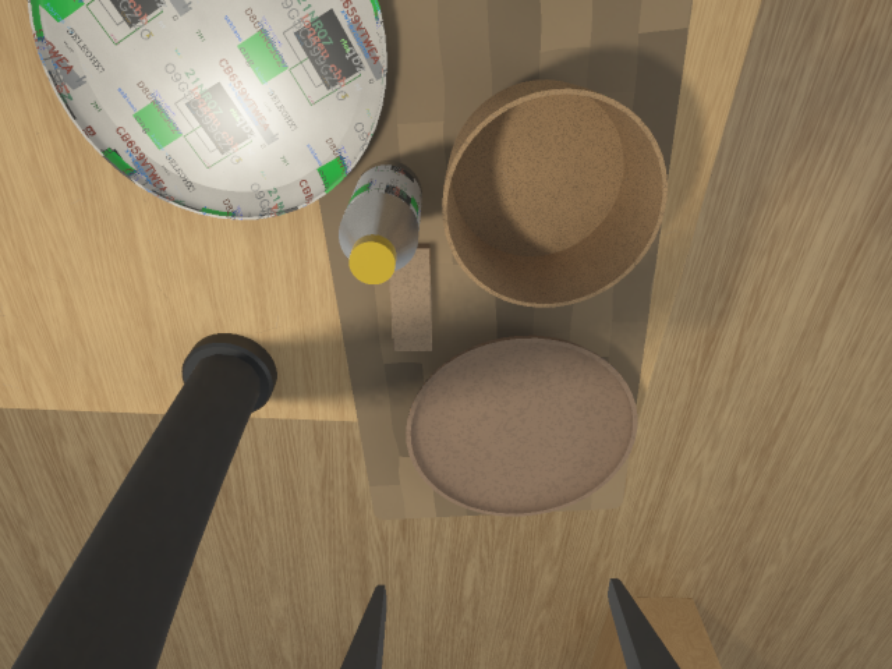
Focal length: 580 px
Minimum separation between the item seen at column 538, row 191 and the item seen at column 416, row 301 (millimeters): 33
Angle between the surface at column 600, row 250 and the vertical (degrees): 4
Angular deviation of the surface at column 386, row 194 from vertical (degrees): 1
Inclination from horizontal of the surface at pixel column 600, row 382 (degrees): 21
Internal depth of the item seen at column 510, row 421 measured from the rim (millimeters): 25
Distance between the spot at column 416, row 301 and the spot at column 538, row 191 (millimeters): 148
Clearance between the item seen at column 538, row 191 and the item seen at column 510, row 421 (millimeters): 67
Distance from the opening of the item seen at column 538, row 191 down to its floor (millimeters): 84
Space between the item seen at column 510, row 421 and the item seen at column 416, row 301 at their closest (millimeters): 17
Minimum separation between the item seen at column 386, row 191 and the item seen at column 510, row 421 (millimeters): 133
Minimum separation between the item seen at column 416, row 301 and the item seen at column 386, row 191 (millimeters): 17
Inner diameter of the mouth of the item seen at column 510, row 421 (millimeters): 233
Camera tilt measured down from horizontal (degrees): 59
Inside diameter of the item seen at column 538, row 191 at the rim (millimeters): 156
